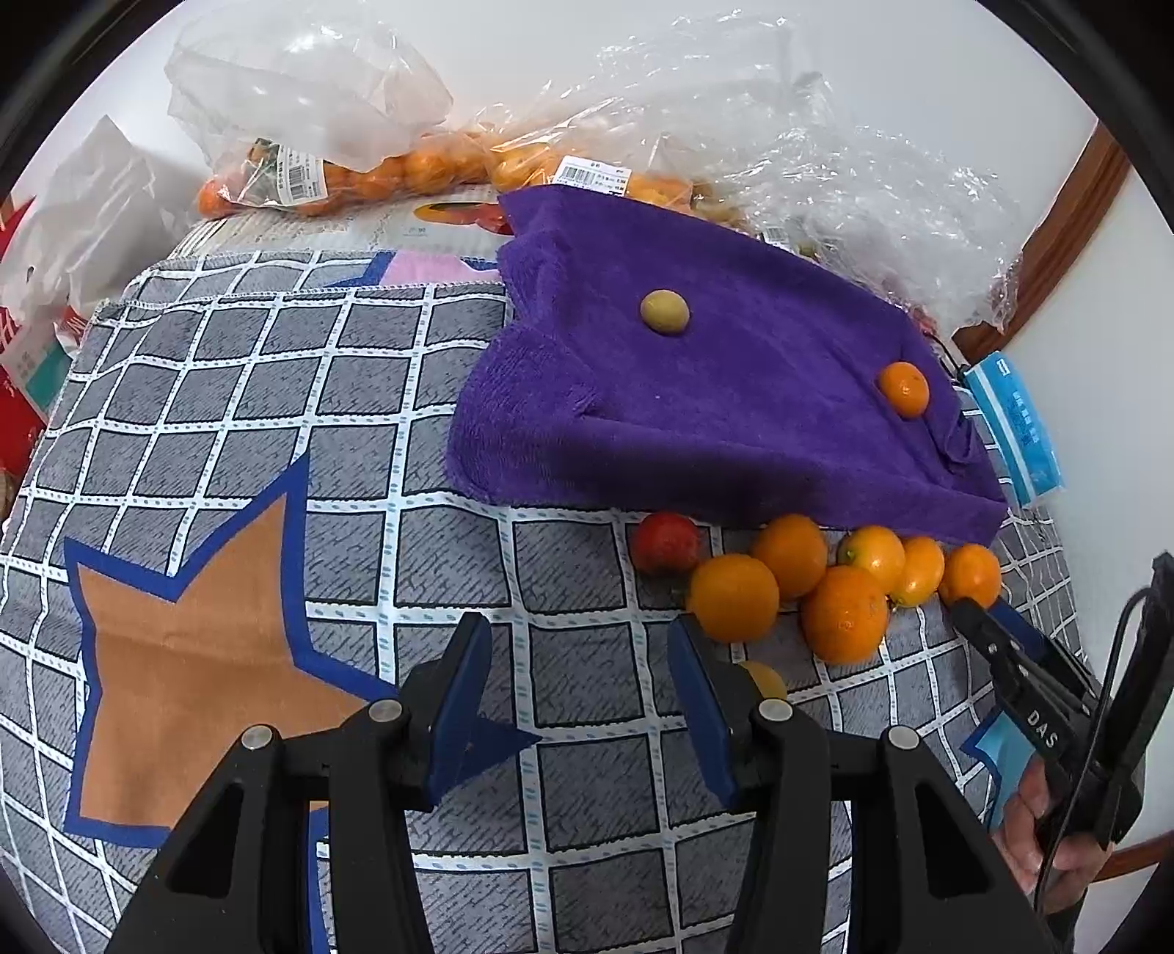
### To grasp the red fruit seen at [666, 541], what opening width is needed, in cm? Digits only.
2.4

### Please tell me the depth of the purple towel seen at [748, 419] as seen from the camera. Use cm. Digits only.
21.1

### What depth does the camera see the red fruit seen at [666, 541] at, in cm? Digits only.
14.9

